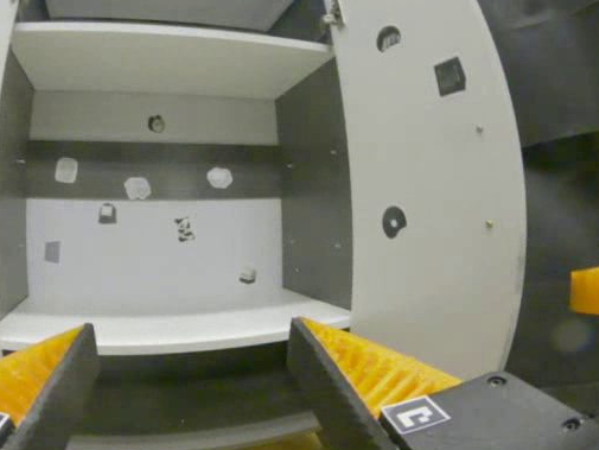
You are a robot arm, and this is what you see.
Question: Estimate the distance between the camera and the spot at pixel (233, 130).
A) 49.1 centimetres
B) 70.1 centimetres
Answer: B) 70.1 centimetres

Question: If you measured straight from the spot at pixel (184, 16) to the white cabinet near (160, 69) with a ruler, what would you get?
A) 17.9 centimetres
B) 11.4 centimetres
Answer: A) 17.9 centimetres

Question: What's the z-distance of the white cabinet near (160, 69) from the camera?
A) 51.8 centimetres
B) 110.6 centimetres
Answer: A) 51.8 centimetres

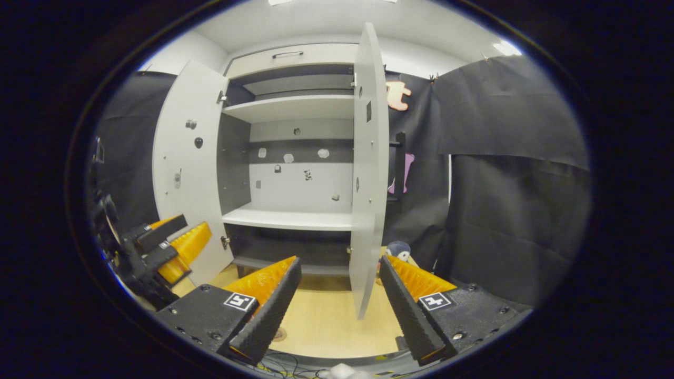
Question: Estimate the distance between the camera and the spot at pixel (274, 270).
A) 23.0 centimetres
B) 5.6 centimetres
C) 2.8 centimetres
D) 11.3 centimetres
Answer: D) 11.3 centimetres

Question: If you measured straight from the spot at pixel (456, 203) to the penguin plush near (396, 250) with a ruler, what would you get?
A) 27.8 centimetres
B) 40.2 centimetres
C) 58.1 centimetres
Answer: C) 58.1 centimetres

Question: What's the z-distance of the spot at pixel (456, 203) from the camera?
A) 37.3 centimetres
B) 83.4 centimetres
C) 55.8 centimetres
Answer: B) 83.4 centimetres

